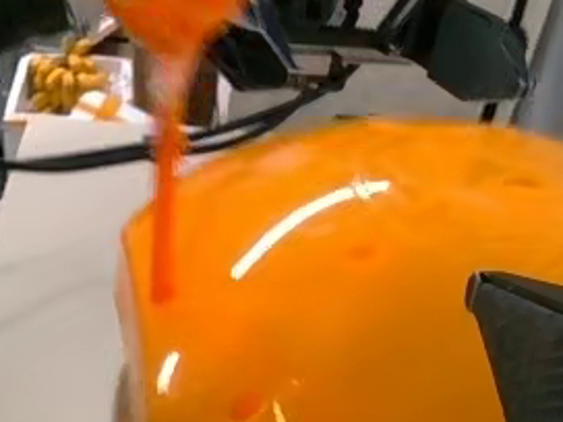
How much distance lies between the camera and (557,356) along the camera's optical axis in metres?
0.088

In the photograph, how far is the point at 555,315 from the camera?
9.0 cm

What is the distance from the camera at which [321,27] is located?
0.965ft

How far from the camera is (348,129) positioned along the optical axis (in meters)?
0.208

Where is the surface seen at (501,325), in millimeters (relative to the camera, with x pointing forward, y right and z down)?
(104, 26, 14)

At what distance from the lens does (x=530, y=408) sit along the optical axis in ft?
0.316

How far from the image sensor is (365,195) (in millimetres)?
175

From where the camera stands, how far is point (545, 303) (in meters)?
0.093

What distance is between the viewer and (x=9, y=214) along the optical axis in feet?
1.618

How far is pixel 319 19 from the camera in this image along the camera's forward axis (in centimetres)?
29.4

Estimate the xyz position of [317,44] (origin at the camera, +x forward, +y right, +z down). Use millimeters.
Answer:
(294, 12, -58)
